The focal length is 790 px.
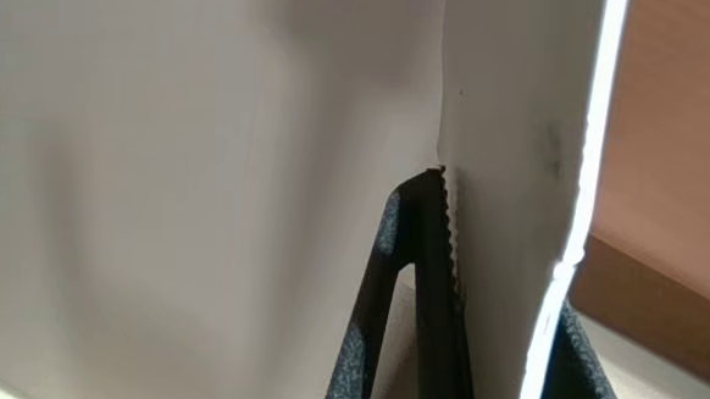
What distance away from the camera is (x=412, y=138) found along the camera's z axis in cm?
35.2

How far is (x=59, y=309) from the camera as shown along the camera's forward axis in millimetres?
650

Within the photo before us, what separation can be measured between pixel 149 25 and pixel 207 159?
8.2 cm

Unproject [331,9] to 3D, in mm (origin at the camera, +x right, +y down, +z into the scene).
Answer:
(-10, -77, 323)

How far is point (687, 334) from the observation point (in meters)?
0.560

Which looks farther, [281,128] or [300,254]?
[300,254]

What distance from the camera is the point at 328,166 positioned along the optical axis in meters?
0.389

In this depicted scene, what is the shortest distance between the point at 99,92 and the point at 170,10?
0.285 feet

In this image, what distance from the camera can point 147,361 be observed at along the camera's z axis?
65.0cm

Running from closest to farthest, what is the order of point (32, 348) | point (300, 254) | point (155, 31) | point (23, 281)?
point (155, 31) → point (300, 254) → point (23, 281) → point (32, 348)

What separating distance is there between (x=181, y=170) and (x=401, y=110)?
0.155m

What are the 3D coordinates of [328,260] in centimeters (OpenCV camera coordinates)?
(-1.5, 3.5, 44.4)

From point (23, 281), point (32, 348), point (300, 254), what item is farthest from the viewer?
point (32, 348)

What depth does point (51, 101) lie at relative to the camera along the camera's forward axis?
44.7cm

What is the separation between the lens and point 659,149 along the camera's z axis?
0.596 m

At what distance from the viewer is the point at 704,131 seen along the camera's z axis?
61.8 cm

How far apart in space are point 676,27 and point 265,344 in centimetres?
45.3

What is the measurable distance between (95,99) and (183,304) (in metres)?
0.177

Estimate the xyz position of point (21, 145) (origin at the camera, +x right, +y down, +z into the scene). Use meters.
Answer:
(-0.208, -0.033, 0.494)

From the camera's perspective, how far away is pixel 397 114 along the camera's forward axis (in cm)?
34.7

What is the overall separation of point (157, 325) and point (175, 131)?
222mm

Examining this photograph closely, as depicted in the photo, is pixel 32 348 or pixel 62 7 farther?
pixel 32 348
